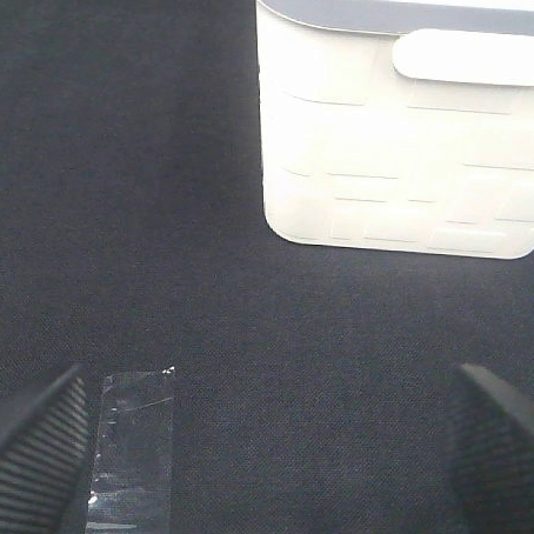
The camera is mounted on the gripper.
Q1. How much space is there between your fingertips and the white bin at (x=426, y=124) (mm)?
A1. 263 mm

